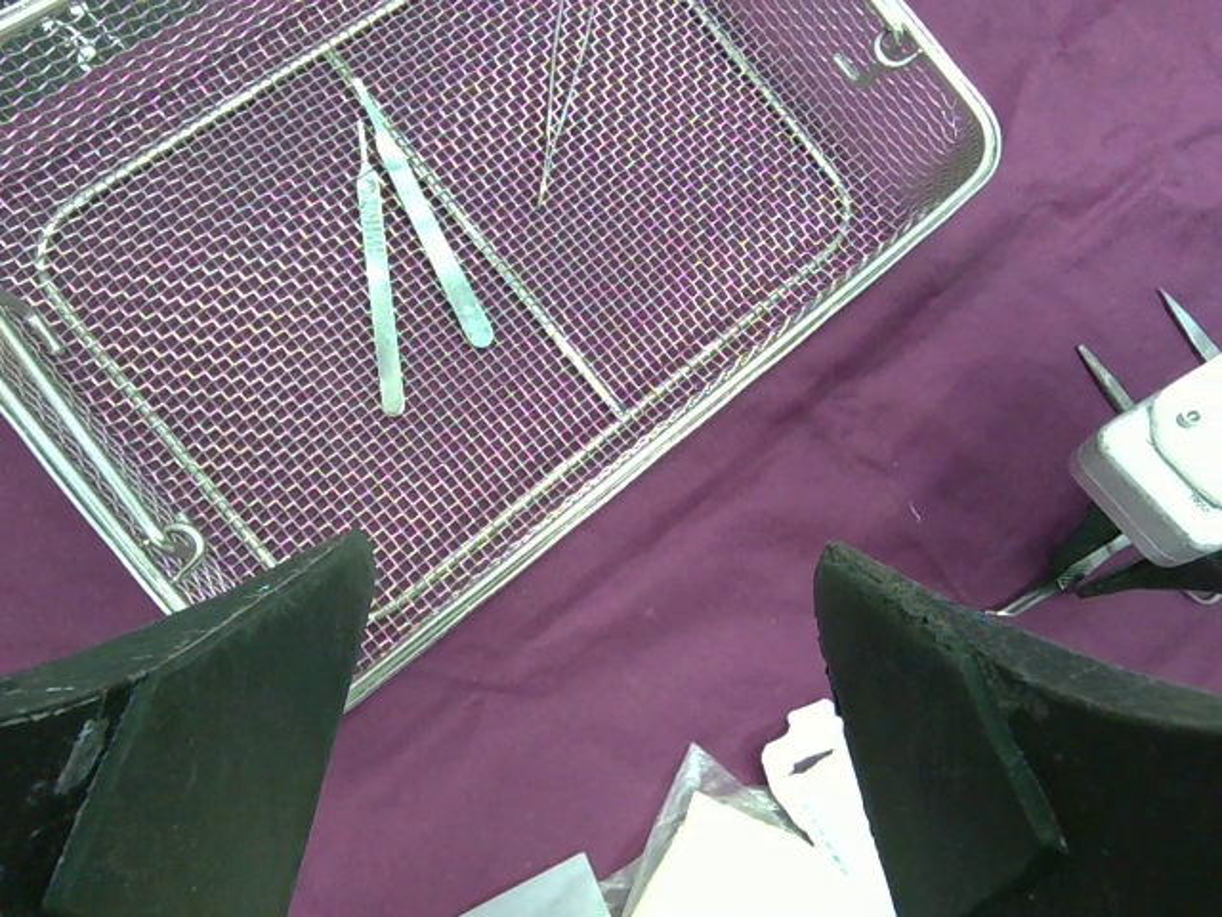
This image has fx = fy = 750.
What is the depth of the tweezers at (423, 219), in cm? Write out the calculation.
Actual size ≈ 13.8 cm
Edges: (348, 67), (486, 346)
Size in the image = √((486 - 348)² + (346 - 67)²) = 311 px
Distance = focal length × actual size / size in the image = 750 × 13.8 / 311 = 33.3 cm
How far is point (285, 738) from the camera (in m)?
0.110
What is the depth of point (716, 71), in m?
0.353
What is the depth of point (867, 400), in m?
0.346
